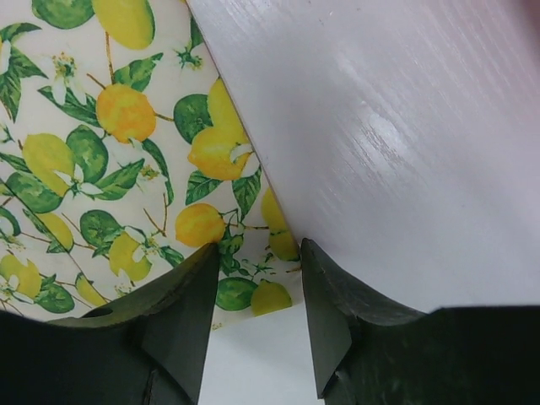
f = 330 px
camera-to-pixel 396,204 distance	0.134 meters
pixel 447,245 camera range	0.140 meters
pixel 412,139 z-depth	0.123 meters
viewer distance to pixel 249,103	0.122 meters
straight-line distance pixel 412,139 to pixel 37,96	0.143 meters
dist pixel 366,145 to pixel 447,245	0.057 meters
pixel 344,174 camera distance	0.131 meters
